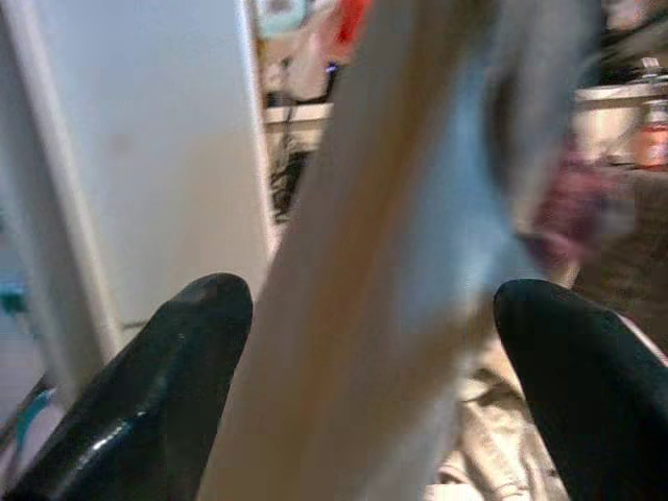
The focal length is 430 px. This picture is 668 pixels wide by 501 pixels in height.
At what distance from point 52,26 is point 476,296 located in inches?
12.04

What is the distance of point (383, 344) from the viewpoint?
10.0 centimetres

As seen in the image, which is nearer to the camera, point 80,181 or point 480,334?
point 480,334

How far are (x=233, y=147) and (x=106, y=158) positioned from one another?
0.087m

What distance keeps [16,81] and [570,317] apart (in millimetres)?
324

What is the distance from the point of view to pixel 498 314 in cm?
9.5

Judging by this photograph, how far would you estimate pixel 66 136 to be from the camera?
276mm

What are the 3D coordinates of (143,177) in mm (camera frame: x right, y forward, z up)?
(-141, 303, 57)

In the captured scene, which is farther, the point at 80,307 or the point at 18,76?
the point at 80,307

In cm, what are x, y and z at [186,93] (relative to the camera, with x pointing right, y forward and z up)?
(-10.8, 29.4, 11.5)

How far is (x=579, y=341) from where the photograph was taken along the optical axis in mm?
72

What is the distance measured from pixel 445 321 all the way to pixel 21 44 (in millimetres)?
303

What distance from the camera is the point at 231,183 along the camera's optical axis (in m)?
0.321

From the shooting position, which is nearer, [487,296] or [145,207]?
[487,296]

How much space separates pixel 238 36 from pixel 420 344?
0.909 feet

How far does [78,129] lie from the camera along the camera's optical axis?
279mm

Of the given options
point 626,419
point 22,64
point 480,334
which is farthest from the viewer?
point 22,64

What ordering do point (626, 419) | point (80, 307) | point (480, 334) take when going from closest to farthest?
point (626, 419) → point (480, 334) → point (80, 307)

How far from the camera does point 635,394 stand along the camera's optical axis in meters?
0.060

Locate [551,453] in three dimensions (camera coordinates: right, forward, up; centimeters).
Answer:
(4.0, 7.9, -3.7)

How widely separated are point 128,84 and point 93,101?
0.085 feet

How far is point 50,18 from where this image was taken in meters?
0.257

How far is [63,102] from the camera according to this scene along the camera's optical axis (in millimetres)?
271
